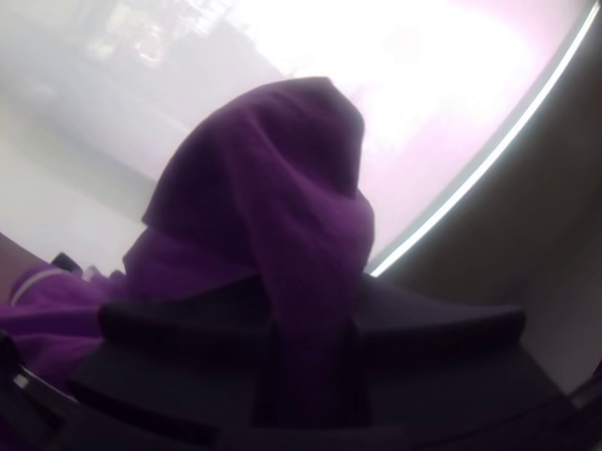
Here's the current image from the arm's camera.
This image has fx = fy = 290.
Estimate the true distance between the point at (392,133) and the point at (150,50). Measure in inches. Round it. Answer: The distance is about 15in.
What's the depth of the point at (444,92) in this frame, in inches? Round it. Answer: Maybe 15in.
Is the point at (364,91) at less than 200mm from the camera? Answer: no
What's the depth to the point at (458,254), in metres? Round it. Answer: I'd estimate 0.71m.
